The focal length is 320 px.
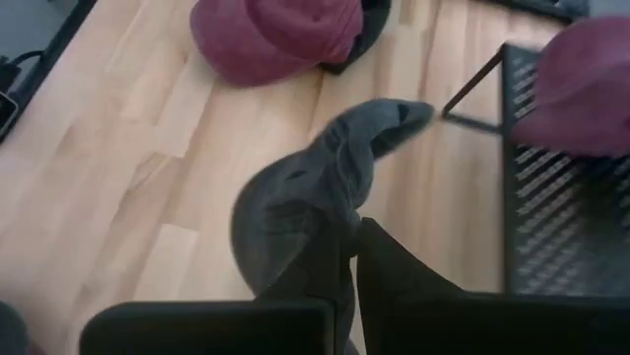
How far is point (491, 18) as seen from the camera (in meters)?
0.54

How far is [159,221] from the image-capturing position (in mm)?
350

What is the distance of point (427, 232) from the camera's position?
1.271 feet

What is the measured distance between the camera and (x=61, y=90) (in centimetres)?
38.7

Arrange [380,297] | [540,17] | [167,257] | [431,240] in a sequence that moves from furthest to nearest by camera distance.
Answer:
[540,17], [431,240], [167,257], [380,297]

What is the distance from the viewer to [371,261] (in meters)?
0.08

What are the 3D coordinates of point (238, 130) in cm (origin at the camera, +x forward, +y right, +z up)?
(40.1, -9.2, 6.2)

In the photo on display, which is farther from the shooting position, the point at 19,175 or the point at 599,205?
the point at 19,175

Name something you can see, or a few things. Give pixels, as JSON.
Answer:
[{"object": "grey hat", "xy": [315, 187]}]

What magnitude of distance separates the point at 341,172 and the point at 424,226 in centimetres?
31.6

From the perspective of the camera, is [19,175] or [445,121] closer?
[19,175]

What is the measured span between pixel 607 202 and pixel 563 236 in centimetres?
5.8

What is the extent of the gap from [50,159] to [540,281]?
49.4cm

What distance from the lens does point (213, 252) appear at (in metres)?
0.35

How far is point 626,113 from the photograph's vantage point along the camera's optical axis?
212mm

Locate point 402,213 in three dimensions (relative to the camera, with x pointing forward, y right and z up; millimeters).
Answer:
(392, 110, -42)

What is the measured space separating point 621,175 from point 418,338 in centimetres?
34.7

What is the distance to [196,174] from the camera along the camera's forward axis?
37.3cm
